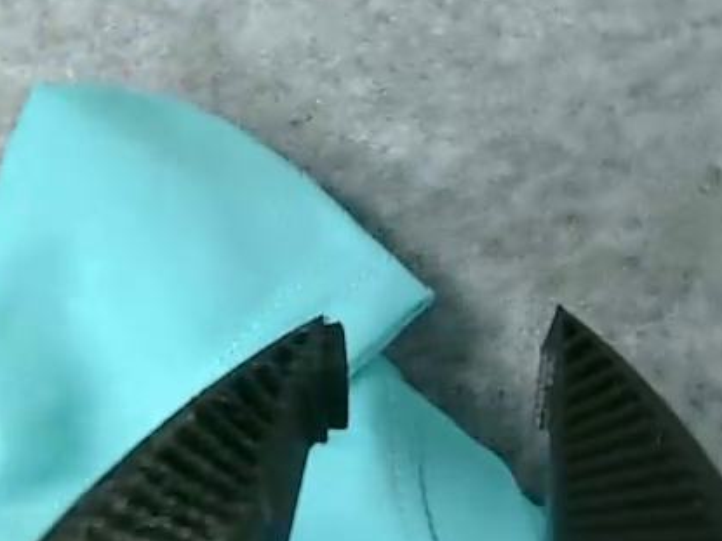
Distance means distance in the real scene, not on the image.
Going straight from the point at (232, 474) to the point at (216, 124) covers 7.7 centimetres.
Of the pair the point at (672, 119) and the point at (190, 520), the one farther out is the point at (672, 119).
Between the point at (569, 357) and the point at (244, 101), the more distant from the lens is the point at (244, 101).
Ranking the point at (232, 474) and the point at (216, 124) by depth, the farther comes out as the point at (216, 124).
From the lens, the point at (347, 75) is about 15.6 centimetres away.
